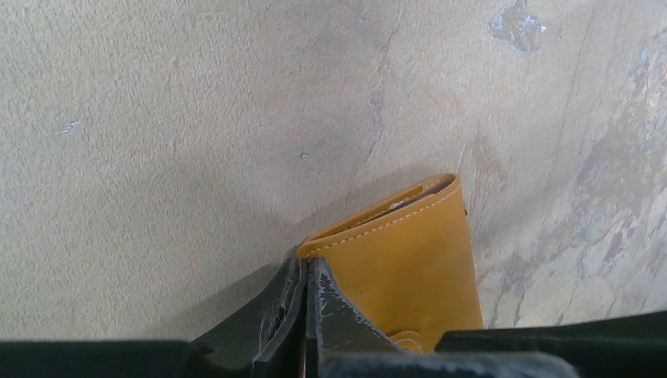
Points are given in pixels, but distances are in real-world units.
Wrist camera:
Q1. Calculate the distance from the spot at pixel (522,113) to the spot at pixel (474,55).
A1. 4.3 centimetres.

Q2. Calculate the distance from the spot at pixel (184,35) to the spot at pixel (150,39).
A2. 1.0 centimetres.

Q3. Calculate the distance from the spot at pixel (401,82) to the spot at pixel (366,135).
A3. 2.5 centimetres.

Q4. So which is further, the spot at pixel (474,55) or the spot at pixel (150,39)?
A4. The spot at pixel (474,55).

Q5. Check which of the spot at pixel (184,35) and the spot at pixel (401,82) is farther from the camera.
A5. The spot at pixel (401,82).

Q6. Along the viewing direction, how far away is the spot at pixel (127,333)?
A6. 13.3 centimetres.

Q7. Compared with the spot at pixel (522,113), is the spot at pixel (366,135) closer to the camera?
A7. Yes.

